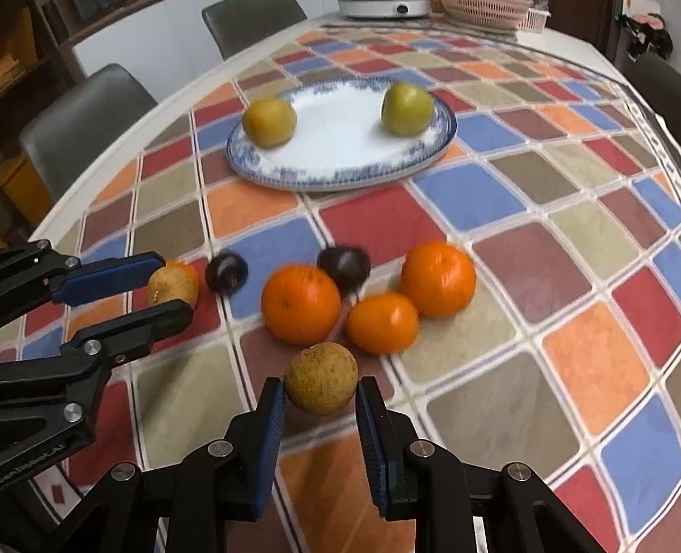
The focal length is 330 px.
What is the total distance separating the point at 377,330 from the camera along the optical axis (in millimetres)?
153

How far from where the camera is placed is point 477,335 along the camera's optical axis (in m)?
0.167

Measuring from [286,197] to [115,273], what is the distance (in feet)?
0.481

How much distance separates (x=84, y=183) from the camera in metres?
0.356

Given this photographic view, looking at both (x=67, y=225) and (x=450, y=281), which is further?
(x=67, y=225)

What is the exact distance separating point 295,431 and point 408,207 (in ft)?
0.541

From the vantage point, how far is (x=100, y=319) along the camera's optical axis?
205 mm

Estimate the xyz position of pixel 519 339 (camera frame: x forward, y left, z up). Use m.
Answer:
(0.162, -0.100, -0.033)

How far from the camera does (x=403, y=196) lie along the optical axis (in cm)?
23.5

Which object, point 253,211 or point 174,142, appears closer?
point 253,211

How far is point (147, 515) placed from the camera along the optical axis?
2.03 inches

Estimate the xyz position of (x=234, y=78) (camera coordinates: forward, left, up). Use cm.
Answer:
(46.9, 17.5, 34.4)

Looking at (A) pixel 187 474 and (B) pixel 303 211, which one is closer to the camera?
(A) pixel 187 474

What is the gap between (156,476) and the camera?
60 mm

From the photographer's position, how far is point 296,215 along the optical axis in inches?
9.29

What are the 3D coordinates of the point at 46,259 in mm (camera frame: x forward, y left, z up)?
(111, 141, 11)

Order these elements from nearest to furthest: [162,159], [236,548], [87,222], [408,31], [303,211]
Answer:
[236,548] → [303,211] → [87,222] → [162,159] → [408,31]

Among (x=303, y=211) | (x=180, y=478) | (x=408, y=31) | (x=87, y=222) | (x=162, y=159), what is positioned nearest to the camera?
(x=180, y=478)

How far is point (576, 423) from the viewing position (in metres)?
0.130

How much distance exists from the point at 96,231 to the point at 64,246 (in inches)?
2.16

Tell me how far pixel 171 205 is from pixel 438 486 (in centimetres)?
29.9

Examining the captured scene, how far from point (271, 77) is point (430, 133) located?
309 millimetres

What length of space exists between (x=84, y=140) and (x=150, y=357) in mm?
800
